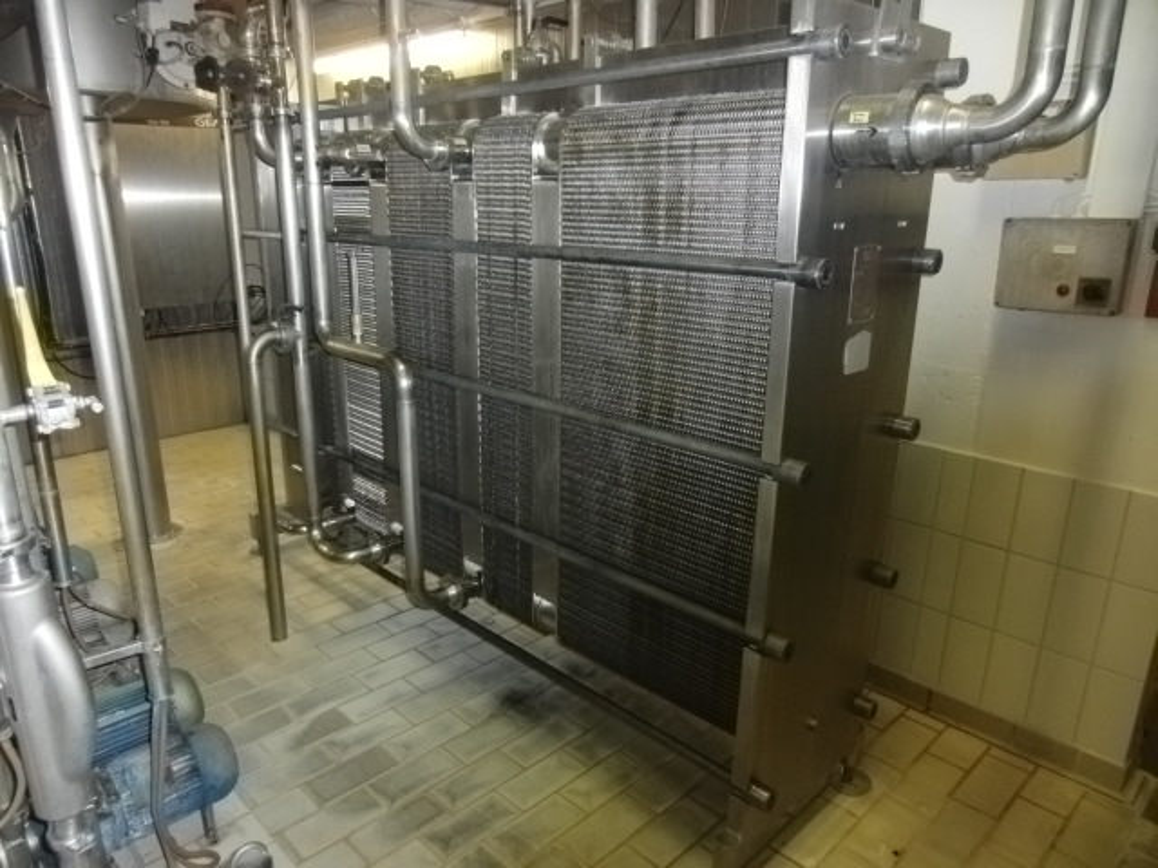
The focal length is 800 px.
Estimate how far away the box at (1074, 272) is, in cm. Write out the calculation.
Endpoints: (996, 267), (1131, 267)
Real span ~ 33.4 cm
Span in the image = 1131 - 996 = 135 px
Depth = focal length * real span / span in the image = 800 * 33.4 / 135 = 197.9 cm
